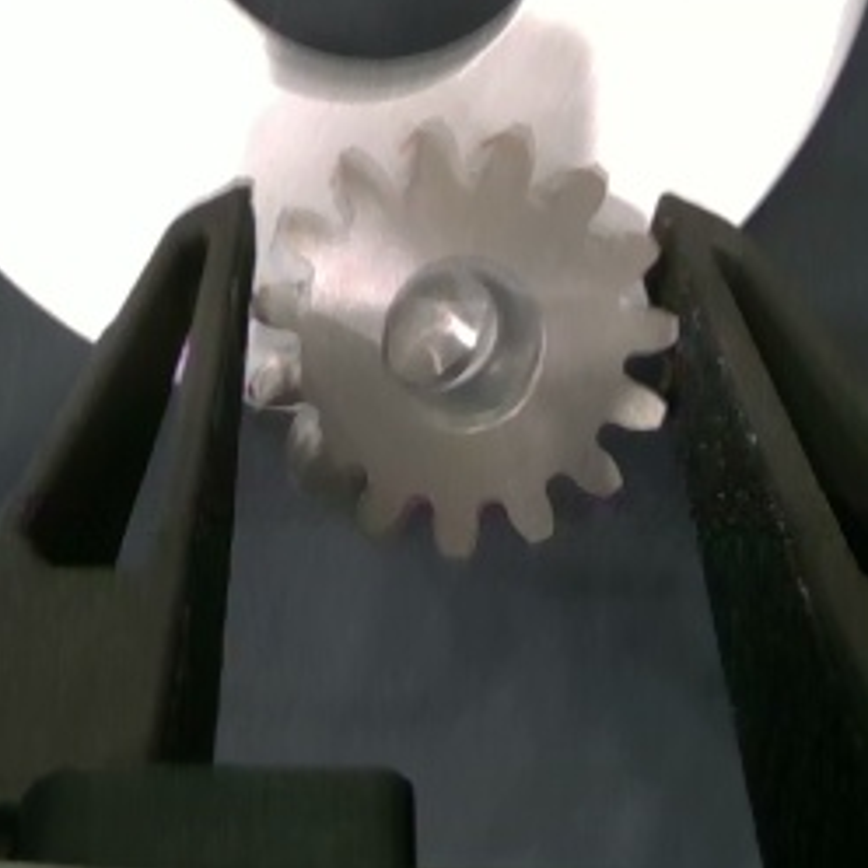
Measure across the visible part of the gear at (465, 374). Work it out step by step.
Physical span ≈ 3.8 cm
Opposite edges: (465, 173), (465, 554)
Span in pixels = 554 - 173 = 381 px
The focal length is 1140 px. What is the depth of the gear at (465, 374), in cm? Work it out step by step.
Depth = focal length × physical span / span in pixels = 1140 × 3.8 / 381 = 11.4 cm
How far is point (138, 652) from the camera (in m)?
0.07
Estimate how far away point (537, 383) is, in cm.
11.0
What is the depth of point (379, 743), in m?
0.17
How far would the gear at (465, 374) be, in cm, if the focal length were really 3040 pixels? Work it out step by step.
Depth = focal length × physical span / span in pixels = 3040 × 3.8 / 381 = 30.3 cm
